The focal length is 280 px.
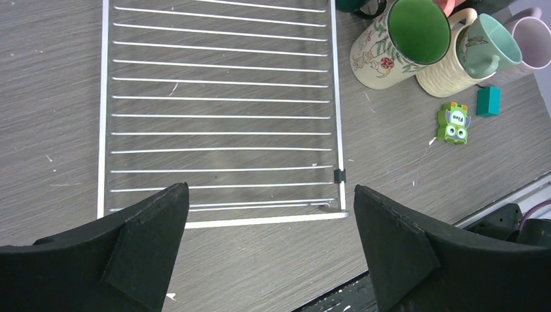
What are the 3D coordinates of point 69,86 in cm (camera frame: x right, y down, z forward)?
(-28.2, -9.8, 38.0)

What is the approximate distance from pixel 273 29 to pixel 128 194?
1.093ft

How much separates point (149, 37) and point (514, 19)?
644 mm

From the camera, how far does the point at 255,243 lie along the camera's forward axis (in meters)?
0.420

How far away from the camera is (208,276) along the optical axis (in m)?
0.401

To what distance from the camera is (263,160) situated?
0.433m

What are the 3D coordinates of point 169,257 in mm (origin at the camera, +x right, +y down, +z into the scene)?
(-47, 45, 125)

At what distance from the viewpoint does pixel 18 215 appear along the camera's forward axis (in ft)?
1.168

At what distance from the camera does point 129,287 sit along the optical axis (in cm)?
9.1

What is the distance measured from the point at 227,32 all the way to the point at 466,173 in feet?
1.602

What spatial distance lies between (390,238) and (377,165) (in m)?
0.394

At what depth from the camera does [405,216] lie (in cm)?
9.8

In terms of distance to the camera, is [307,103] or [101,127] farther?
[307,103]

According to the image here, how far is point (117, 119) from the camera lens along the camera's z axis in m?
0.391

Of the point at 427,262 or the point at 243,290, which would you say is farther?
the point at 243,290

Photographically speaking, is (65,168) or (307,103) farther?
(307,103)

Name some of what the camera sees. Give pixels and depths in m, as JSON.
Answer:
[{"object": "mauve mug", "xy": [536, 42], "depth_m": 0.475}]

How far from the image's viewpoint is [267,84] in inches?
17.44
